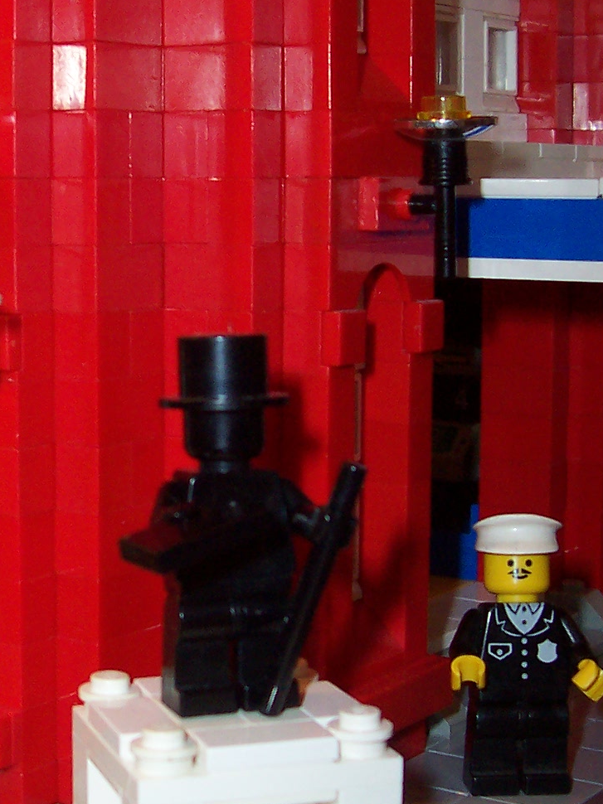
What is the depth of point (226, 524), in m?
0.208
